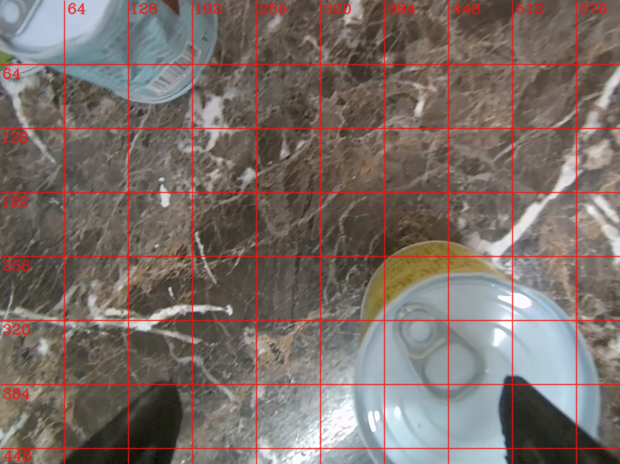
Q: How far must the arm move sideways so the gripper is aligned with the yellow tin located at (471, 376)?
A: Right 43 millimeters.
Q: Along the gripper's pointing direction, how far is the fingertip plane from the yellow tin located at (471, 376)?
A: About 10 millimeters.
